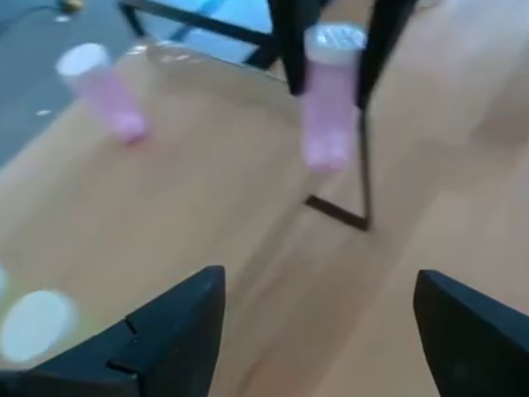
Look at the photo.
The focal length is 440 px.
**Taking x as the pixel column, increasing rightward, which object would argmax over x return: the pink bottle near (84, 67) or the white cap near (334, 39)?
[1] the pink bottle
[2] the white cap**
2

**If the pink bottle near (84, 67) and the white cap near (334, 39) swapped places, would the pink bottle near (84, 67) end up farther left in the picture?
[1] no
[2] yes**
1

